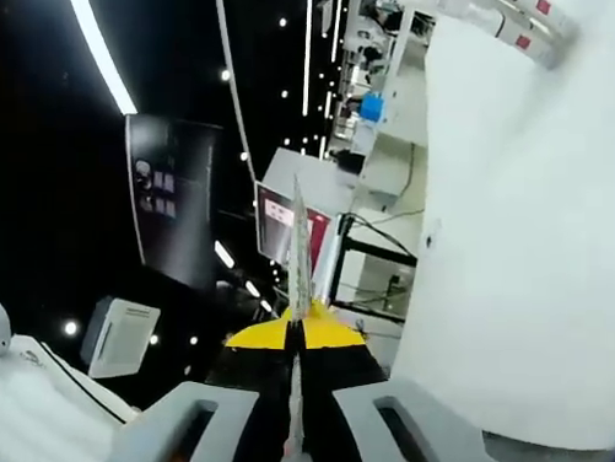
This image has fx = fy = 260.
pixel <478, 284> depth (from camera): 0.28 metres
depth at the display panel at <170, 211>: 0.73 metres
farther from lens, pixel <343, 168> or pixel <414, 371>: pixel <343, 168>
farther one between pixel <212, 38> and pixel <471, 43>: pixel <212, 38>
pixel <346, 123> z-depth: 4.99 metres
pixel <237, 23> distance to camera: 2.49 metres
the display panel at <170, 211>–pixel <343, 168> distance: 3.41 metres
